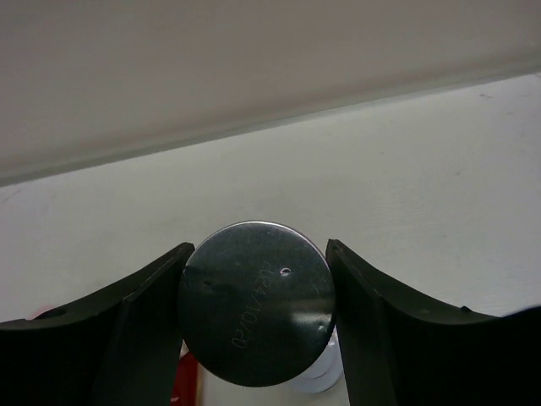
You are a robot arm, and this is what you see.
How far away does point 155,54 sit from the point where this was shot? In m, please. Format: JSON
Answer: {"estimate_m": 0.416}
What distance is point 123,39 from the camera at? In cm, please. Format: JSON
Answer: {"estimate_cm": 39.5}
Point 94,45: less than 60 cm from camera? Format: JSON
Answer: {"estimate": true}
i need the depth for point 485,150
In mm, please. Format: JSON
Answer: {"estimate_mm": 422}
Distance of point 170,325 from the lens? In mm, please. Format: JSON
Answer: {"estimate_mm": 113}
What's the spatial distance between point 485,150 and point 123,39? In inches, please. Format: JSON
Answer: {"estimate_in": 18.5}
